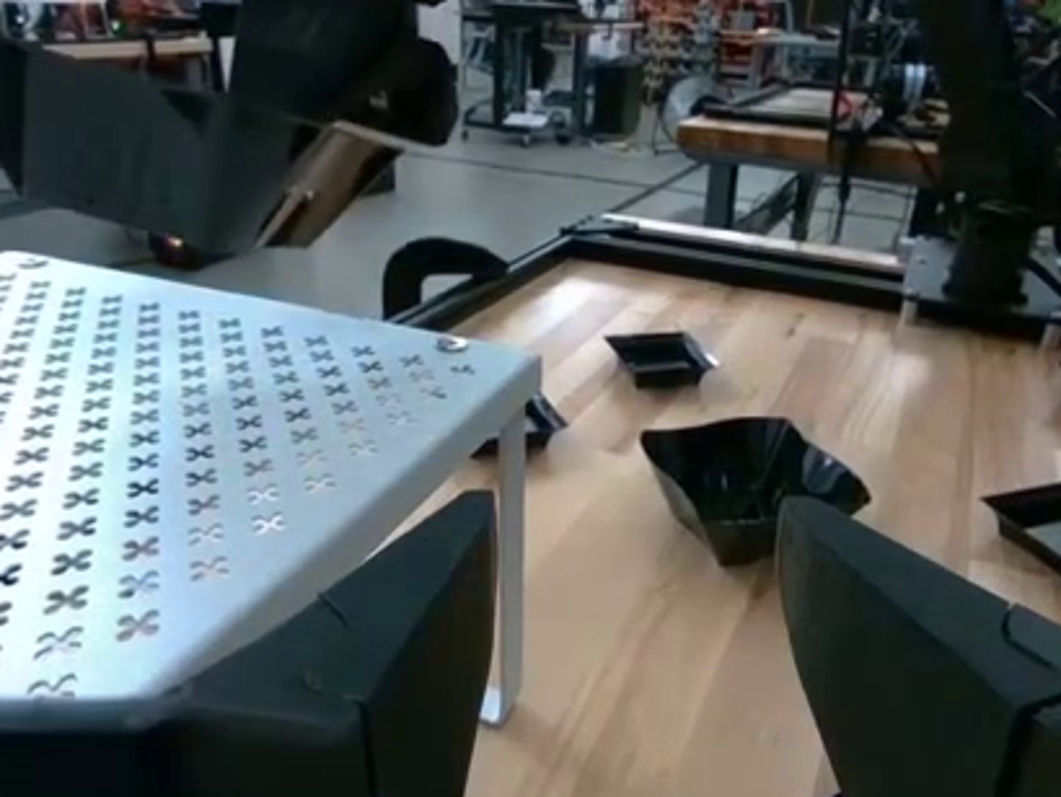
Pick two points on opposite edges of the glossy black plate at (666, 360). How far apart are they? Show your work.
True size ≈ 6.0 cm
Edge pixels: (621, 362), (714, 357)
Apparent size = sqrt((714 - 621)^2 + (362 - 357)^2) = 93 px
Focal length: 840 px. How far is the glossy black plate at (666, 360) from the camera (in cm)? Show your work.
Depth = focal length * true size / apparent size = 840 * 6.0 / 93 = 54.2 cm
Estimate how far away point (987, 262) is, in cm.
66.2
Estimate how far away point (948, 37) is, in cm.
56.5
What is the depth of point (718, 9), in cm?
384.4
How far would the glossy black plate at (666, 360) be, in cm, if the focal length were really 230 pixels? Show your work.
Depth = focal length * true size / apparent size = 230 * 6.0 / 93 = 14.8 cm
